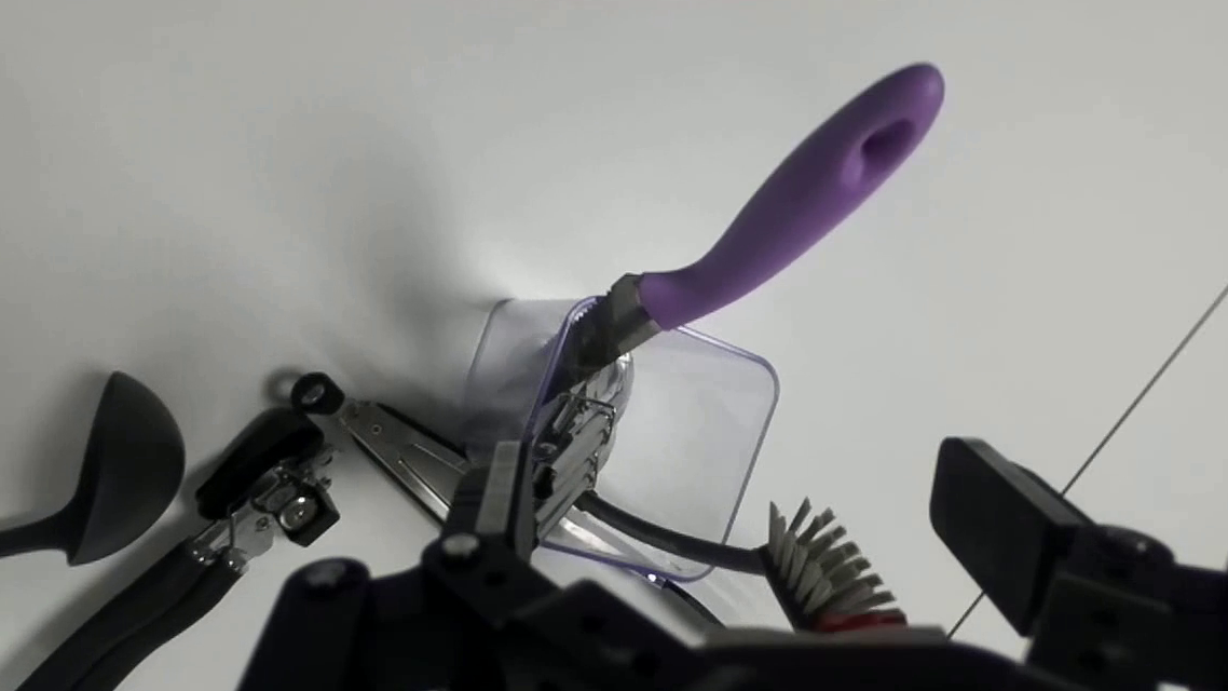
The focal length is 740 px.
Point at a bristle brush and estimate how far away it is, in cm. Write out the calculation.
Location: (827, 570)
Edges: (780, 605), (859, 549)
Apparent size = sqrt((859 - 780)**2 + (605 - 549)**2) = 97 px
Physical size ~ 3.7 cm
Distance from the camera = focal length * physical size / apparent size = 740 * 3.7 / 97 = 28.2 cm
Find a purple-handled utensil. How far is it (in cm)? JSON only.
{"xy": [795, 203], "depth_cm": 21.7}
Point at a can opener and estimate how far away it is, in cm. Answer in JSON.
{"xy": [160, 598], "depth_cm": 37.2}
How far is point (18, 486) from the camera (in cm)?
37.7
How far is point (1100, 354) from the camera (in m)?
0.61
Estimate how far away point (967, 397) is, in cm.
57.5
